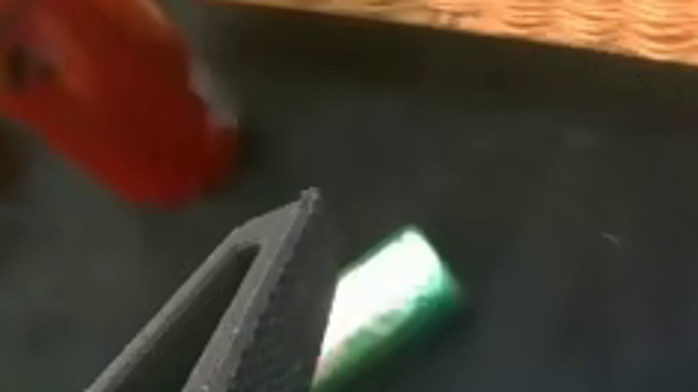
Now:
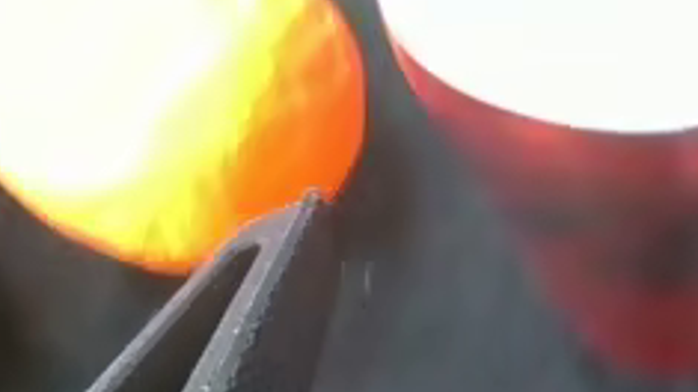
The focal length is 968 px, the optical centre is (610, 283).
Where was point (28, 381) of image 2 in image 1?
out of view
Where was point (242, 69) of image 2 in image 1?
out of view
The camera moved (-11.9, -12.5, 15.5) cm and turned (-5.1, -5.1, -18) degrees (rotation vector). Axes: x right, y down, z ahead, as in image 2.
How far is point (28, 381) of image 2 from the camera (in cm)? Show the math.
Match in image 1: out of view, so can't triangulate
Depth ≈ 22.4 cm
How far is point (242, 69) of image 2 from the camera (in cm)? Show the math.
Match in image 1: out of view, so can't triangulate
Depth ≈ 17.2 cm
